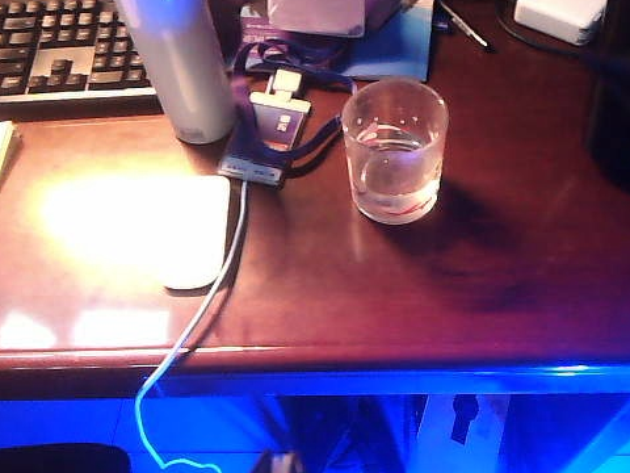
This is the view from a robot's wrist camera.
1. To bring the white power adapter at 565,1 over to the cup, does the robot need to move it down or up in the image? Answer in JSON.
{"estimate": "down"}
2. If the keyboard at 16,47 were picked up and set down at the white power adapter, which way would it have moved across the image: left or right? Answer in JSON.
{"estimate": "right"}
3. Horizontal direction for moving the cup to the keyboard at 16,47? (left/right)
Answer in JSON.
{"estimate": "left"}
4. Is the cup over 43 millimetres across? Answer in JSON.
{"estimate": true}
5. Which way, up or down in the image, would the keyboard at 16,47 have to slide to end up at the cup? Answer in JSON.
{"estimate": "down"}
